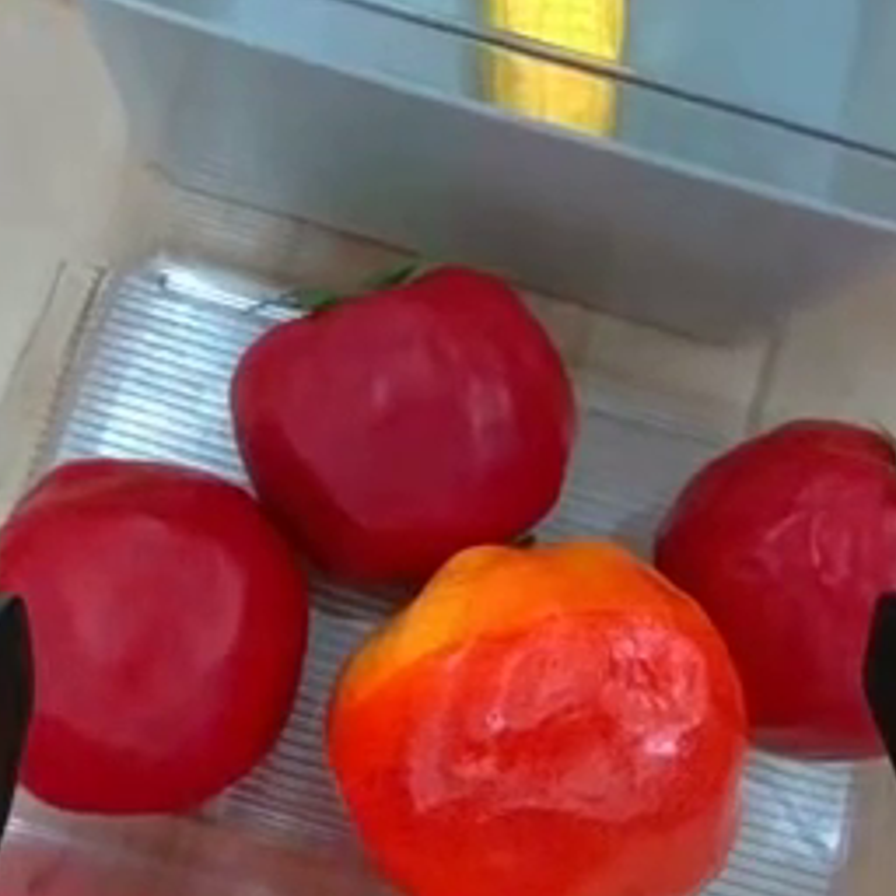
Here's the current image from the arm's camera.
For a 2 inches opening, is the orange oval fruit located at <533, 712> narrow enough?
no
Using depth, how far is the orange oval fruit located at <533, 712> from the red round fruit located at <145, 561>? Use a full sentence.
Between the orange oval fruit located at <533, 712> and the red round fruit located at <145, 561>, the distance is 2.8 inches.
Camera distance of the red round fruit located at <145, 561>? Use a full sentence.
The z-distance from the camera to the red round fruit located at <145, 561> is 7.8 inches.
